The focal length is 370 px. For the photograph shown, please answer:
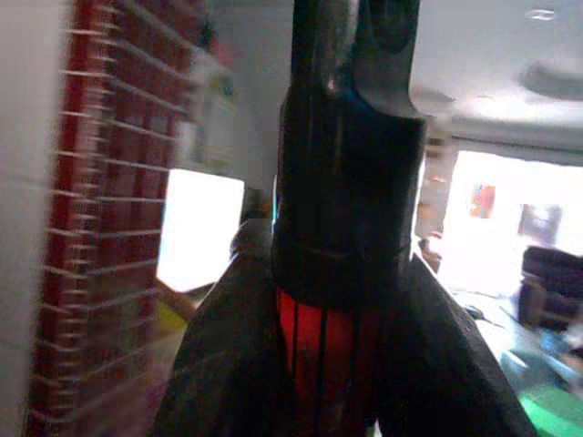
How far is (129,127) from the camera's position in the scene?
0.444 m

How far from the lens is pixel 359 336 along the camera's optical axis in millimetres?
60

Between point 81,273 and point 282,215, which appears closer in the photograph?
point 282,215

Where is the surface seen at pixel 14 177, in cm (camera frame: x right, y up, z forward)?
(-33.6, 4.9, 44.4)

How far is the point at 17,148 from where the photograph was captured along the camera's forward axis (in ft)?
1.439

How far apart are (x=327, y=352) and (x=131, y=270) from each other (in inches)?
19.51

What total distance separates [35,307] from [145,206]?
172 mm

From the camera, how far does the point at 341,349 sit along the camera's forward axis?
2.38 inches

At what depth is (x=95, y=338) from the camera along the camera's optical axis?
0.460m

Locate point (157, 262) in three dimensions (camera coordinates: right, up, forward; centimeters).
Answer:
(-20.3, -6.6, 54.7)

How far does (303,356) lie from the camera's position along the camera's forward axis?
0.062 meters

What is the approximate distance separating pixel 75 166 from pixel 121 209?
0.074 metres

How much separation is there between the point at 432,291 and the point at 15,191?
52.4 centimetres

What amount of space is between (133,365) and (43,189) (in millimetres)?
278

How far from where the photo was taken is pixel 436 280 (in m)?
0.066

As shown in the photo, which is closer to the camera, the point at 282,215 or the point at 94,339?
the point at 282,215

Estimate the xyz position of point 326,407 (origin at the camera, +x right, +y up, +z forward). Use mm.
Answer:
(5, -33, 64)

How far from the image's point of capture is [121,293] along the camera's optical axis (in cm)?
48.9

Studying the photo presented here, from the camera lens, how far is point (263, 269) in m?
0.066

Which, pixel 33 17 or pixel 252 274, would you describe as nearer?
pixel 252 274
